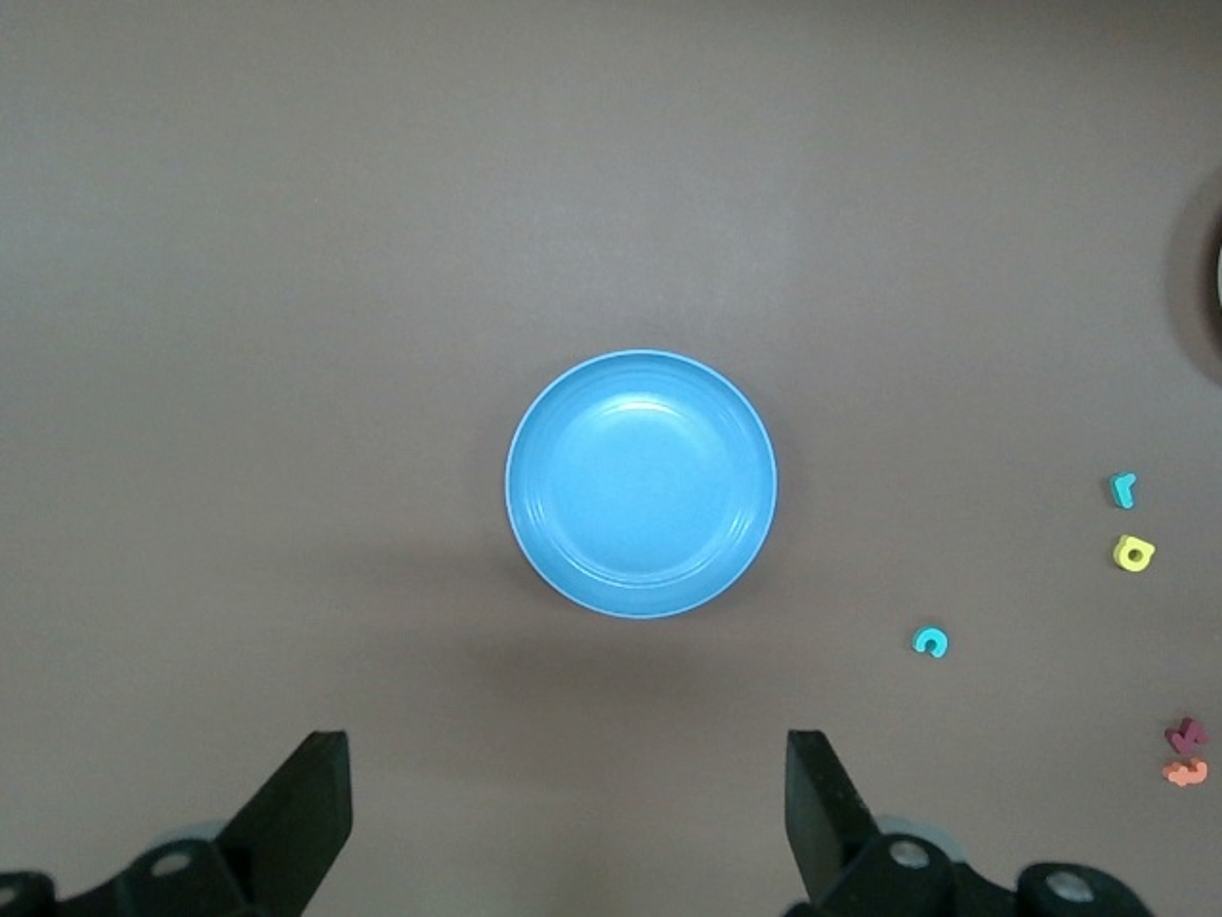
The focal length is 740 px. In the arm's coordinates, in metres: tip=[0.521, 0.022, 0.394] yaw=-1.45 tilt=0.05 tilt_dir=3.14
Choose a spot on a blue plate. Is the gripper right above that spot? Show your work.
Blue plate: at (644, 484)
Spot straight below the gripper: (606, 478)
Gap right in the image ≈ 0.029 m
Gap up in the image ≈ -0.005 m
Image right, in the arm's axes = (cos(yaw), sin(yaw)) = (cos(-1.45), sin(-1.45)) = (0.121, -0.993)
Image up, in the arm's axes = (-sin(yaw), cos(yaw)) = (0.993, 0.121)
Move = gap right × image right + gap up × image up = 0.029 × (0.121, -0.993) + (-0.005) × (0.993, 0.121) = (-0.001, -0.029) m
Goal = tip + move = (0.521, 0.022) + (-0.001, -0.029) = (0.520, -0.007) m
Distance to move = √((-0.001)² + (-0.029)²) = 0.029 m
Lined up (within 0.02 m)? 0.029 ≥ 0.02, so no
